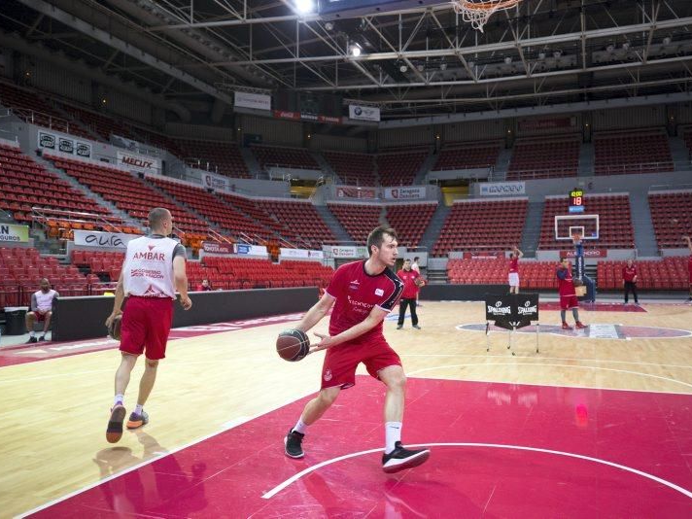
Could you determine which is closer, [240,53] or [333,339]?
[333,339]

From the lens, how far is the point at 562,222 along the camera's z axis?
2993 cm

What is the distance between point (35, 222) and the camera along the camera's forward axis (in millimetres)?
17785

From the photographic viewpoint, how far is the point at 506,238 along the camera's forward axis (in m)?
31.2

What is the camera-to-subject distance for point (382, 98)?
37715 mm

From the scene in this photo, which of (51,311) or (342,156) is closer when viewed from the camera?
(51,311)

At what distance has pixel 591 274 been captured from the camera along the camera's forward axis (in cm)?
2772

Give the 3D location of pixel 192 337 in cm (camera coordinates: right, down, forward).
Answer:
(-353, 181, 1210)

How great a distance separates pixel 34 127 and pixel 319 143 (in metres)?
22.8

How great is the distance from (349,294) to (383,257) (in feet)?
1.39

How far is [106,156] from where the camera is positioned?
89.1ft

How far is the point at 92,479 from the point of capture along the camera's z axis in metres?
3.69

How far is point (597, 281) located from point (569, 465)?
25.1m

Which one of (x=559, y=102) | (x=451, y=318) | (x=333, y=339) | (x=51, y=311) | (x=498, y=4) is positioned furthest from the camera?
(x=559, y=102)

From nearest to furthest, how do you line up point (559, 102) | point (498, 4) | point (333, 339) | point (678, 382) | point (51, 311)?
point (333, 339) → point (678, 382) → point (51, 311) → point (498, 4) → point (559, 102)

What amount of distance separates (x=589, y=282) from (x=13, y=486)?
1988 cm

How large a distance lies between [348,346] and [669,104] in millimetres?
40939

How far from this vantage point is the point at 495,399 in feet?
19.4

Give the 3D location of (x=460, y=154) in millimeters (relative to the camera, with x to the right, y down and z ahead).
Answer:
(9100, -8387, 40946)

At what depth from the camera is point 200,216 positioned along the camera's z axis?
28.8 metres

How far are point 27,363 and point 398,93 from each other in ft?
103

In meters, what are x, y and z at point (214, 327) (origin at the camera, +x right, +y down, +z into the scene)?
(-3.61, 1.86, 14.37)

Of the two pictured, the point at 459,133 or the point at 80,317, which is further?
the point at 459,133
